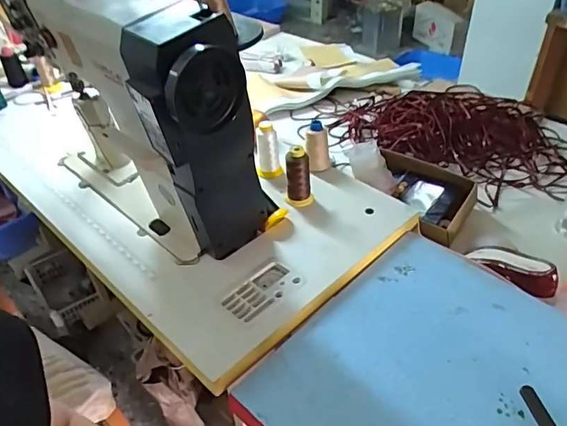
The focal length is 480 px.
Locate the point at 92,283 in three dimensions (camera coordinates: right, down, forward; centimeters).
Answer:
(-70.6, 26.1, 179.2)

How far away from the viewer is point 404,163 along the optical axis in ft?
3.863

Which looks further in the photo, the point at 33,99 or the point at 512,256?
the point at 33,99

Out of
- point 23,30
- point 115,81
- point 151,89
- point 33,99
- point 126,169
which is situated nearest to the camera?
point 151,89

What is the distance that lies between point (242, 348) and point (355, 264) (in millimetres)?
274

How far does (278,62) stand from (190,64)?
4.210 ft

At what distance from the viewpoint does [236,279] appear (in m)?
0.854

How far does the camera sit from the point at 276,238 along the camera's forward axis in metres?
0.943

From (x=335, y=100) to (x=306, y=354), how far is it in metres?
1.009

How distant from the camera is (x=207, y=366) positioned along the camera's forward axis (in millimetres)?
721

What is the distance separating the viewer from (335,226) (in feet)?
3.127

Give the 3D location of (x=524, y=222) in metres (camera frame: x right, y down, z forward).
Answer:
(0.567, 0.021, 1.097)

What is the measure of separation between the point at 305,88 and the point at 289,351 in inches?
40.60

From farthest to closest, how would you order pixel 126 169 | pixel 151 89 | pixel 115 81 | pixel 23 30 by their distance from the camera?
pixel 126 169 > pixel 23 30 > pixel 115 81 > pixel 151 89

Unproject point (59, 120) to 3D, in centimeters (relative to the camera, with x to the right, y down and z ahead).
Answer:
(-61.2, -25.2, 134.5)

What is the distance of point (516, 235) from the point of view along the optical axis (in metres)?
1.071

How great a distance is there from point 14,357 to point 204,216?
51.6 cm

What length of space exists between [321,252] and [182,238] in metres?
0.274

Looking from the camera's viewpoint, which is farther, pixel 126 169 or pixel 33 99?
pixel 33 99

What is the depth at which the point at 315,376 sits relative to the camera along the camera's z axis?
2.405 ft

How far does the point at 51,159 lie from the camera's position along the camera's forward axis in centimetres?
121.1

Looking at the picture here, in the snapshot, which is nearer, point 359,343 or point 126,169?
point 359,343

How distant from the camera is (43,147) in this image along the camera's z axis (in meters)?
1.255
